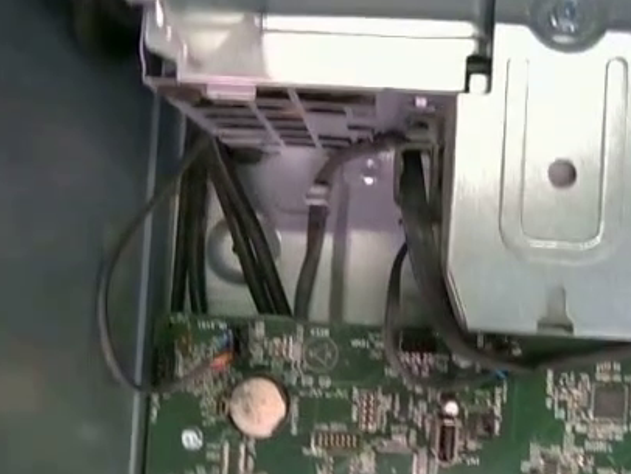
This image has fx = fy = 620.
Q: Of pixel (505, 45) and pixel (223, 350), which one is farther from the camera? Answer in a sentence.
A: Comparing pixel (223, 350) with pixel (505, 45), the object at greater depth is pixel (223, 350).
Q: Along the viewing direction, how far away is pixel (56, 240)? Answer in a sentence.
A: The camera is separated from pixel (56, 240) by 16.1 cm.
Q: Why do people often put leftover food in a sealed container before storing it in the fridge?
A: Sealing it helps keep the food fresh and stops smells from spreading.
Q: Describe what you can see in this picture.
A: I see the inside of an electronic device, probably a computer, with dark cables running between silvery metal housings and a green circuit board.
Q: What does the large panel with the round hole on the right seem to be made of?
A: Bare, silvery metal
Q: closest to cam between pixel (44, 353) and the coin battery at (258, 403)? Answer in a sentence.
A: In the depth comparison of pixel (44, 353) and the coin battery at (258, 403), the closer one is pixel (44, 353).
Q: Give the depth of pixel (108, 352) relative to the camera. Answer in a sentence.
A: Looking through the camera, pixel (108, 352) is about 18.4 cm away.
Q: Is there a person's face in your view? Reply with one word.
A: No
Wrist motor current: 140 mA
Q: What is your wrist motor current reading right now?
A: 140 mA
